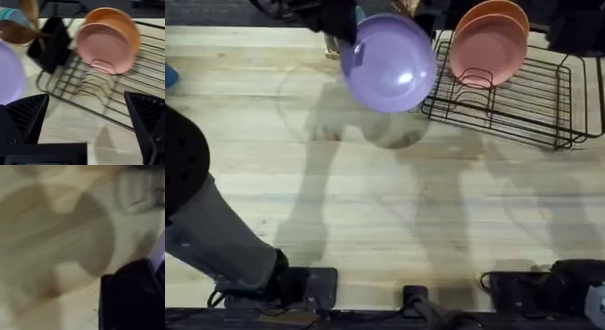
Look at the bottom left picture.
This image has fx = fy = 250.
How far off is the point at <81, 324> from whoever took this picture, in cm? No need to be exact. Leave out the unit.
44
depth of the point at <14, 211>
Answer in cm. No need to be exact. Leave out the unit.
37
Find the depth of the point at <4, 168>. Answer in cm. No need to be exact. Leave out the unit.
35
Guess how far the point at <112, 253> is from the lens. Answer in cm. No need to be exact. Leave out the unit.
43
